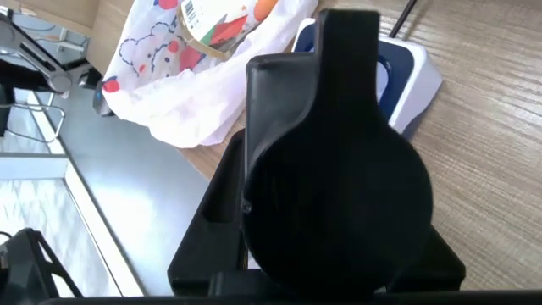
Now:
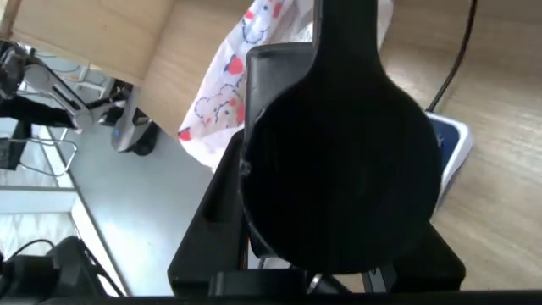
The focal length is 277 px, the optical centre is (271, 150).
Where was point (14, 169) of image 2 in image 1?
[3, 135]
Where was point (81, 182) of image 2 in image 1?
[72, 148]
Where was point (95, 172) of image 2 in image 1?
[85, 137]
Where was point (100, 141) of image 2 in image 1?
[87, 106]
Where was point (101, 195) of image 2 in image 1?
[94, 161]
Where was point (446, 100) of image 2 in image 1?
[415, 25]
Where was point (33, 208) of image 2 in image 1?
[29, 175]
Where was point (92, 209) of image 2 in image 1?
[85, 176]
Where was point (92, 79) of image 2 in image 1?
[73, 39]
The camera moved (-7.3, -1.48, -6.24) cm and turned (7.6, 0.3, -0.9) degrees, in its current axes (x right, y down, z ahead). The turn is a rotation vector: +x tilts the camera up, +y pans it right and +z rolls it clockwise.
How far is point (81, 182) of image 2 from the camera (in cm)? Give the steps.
Same point in image 1: (72, 148)
Lens distortion: small
Corrected for the turn = (72, 148) rotated by (-7.6, -0.3, 0.9) degrees = (68, 182)
Disparity in x = 68 - 81 = -13 px
Pixels from centre = 68 - 271 = -203 px
Depth = (focal length * move right - pixels from centre * move ahead) / disparity = (277 * (-7.3) - (-203) * (-6.24)) / (-13) = (-2022.1 - 1266.72) / (-13) = -3288.82 / (-13) = 253.0 cm
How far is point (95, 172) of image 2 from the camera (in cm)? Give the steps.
Same point in image 1: (85, 137)
Lens distortion: small
Corrected for the turn = (85, 137) rotated by (-7.6, -0.3, 0.9) degrees = (82, 171)
Disparity in x = 82 - 95 = -13 px
Pixels from centre = 82 - 271 = -189 px
Depth = (focal length * move right - pixels from centre * move ahead) / disparity = (277 * (-7.3) - (-189) * (-6.24)) / (-13) = (-2022.1 - 1179.36) / (-13) = -3201.46 / (-13) = 246.3 cm
